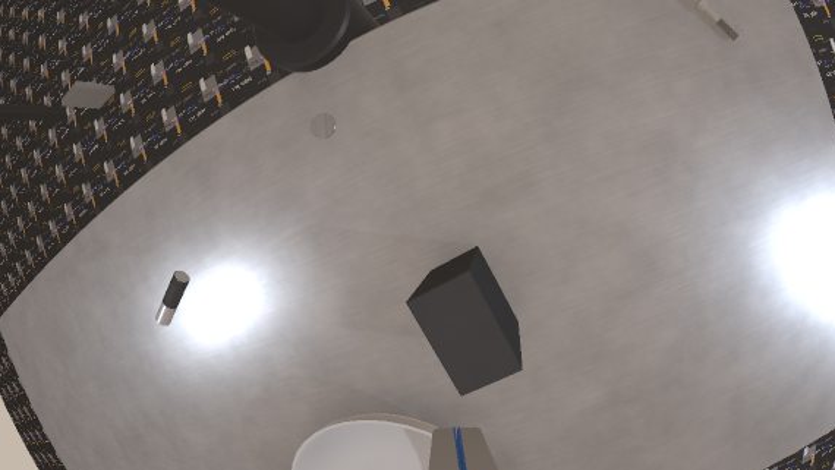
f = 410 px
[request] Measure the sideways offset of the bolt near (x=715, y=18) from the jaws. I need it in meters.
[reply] 0.227 meters to the right to line up with the bolt near (x=715, y=18).
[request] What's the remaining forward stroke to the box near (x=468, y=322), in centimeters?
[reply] 9.8 centimeters along the approach axis.
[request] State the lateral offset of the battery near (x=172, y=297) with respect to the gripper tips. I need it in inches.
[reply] Best guess: 10.1 inches to the left.
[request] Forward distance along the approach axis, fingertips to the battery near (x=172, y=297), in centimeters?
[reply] Approximately 22.8 centimeters.
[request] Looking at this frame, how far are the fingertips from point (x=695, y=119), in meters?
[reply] That's about 0.291 meters.
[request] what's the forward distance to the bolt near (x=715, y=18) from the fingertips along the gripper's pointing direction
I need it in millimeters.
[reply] 162 millimeters ahead.
